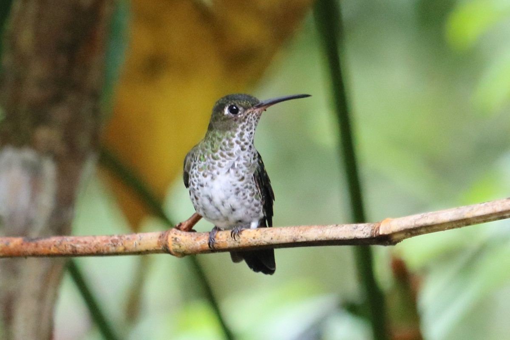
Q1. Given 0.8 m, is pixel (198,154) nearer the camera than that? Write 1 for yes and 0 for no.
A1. 1

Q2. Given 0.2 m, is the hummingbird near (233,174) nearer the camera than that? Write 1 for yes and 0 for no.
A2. 0

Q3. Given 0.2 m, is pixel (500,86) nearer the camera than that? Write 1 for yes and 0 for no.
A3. 0

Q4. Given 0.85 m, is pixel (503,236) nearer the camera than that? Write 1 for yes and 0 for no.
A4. 1

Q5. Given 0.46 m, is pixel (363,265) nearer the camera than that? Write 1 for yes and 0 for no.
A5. 1

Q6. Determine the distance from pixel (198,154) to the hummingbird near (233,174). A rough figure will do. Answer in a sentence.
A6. As the crow flies, pixel (198,154) to the hummingbird near (233,174) is 2 cm.

